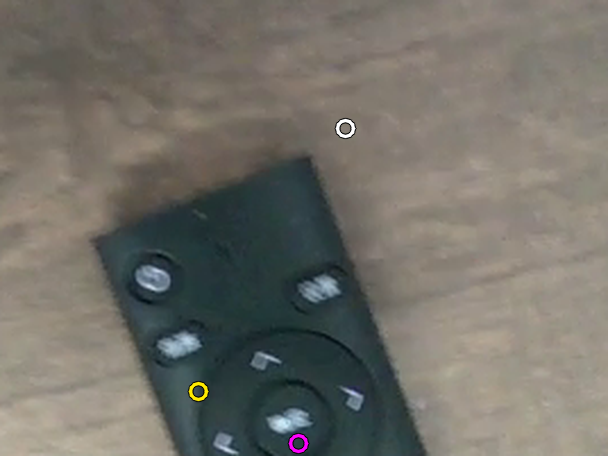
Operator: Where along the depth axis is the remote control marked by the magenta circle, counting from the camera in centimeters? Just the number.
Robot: 14.7
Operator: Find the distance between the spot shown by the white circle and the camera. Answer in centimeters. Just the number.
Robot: 16.2
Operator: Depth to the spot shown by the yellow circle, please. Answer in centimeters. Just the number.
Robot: 14.6
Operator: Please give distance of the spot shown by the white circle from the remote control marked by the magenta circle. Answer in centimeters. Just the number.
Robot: 5.5
